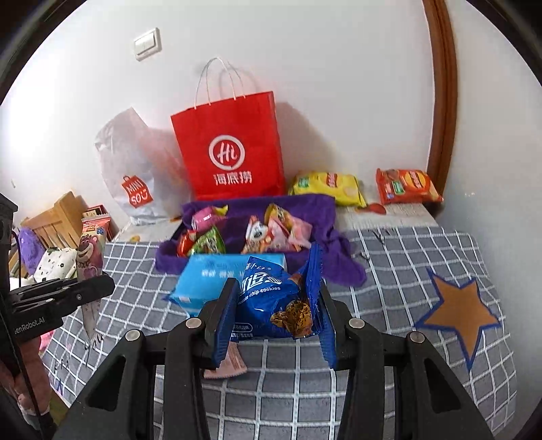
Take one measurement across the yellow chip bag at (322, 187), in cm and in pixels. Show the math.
Actual span ≈ 16.7 cm
Endpoints: (292, 185), (359, 191)
Apparent span = √((359 − 292)² + (191 − 185)²) = 67 px
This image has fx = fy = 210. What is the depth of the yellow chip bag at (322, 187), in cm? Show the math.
Depth = focal length × actual span ÷ apparent span = 210 × 16.7 ÷ 67 = 52.3 cm
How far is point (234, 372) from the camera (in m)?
0.205
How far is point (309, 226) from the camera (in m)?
0.400
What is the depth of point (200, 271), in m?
0.289
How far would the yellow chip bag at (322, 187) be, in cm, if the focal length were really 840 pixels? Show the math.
Depth = focal length × actual span ÷ apparent span = 840 × 16.7 ÷ 67 = 209.4 cm
